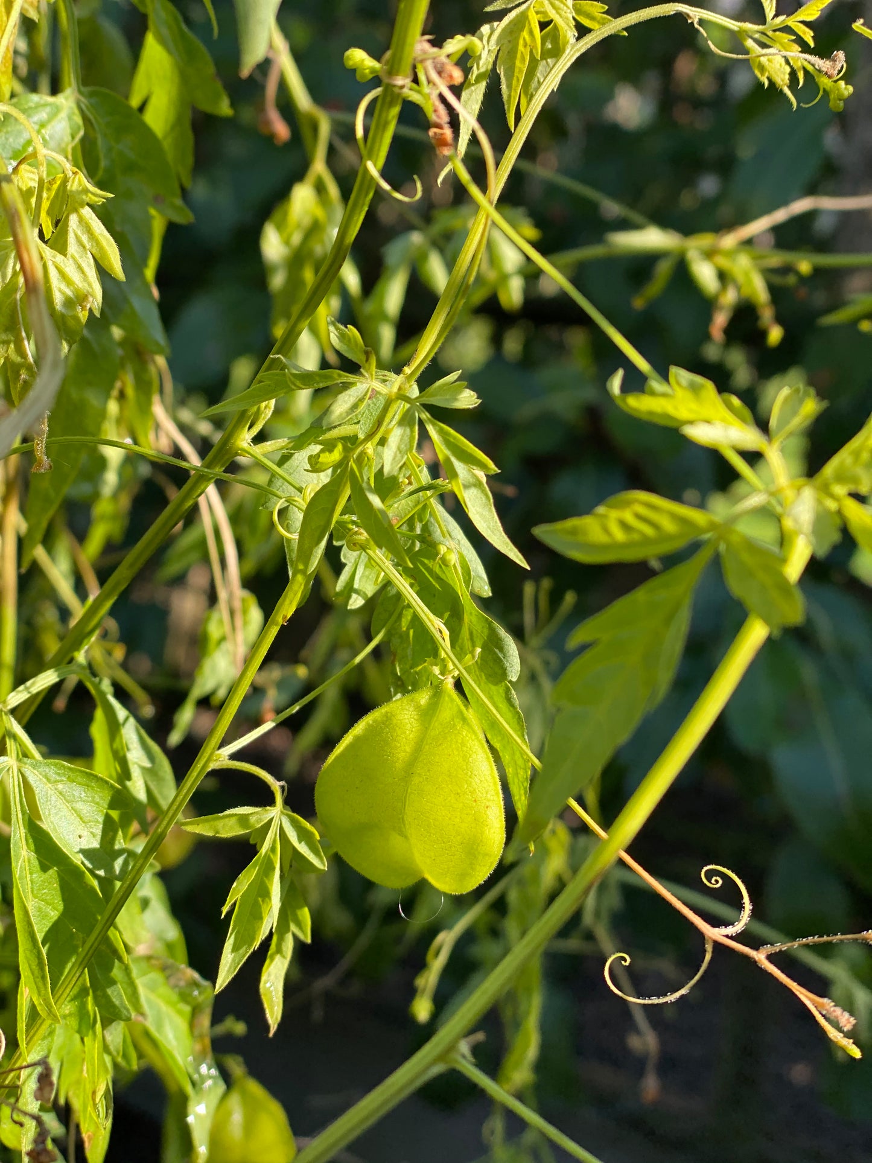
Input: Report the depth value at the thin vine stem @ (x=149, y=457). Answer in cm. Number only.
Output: 29.8
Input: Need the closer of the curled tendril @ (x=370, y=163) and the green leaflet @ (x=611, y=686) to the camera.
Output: green leaflet
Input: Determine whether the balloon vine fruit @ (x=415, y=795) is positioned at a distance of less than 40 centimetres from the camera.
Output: yes
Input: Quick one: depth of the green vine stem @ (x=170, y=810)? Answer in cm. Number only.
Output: 28.1
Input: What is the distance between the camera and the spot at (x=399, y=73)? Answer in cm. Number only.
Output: 26.1
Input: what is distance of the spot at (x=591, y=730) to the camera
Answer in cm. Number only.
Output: 22.5
